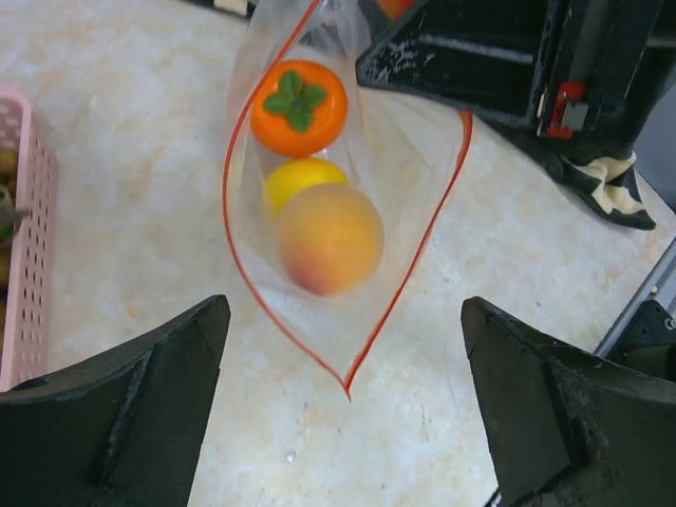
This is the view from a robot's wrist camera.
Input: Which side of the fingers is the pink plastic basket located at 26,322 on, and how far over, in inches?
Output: About 8.8 inches left.
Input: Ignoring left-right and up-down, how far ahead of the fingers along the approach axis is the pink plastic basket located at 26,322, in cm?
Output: 6.3 centimetres forward.
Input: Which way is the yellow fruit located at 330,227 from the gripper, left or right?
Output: Left, no doubt.
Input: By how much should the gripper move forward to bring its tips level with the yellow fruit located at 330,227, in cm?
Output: Roughly 10.8 centimetres ahead of the tips.
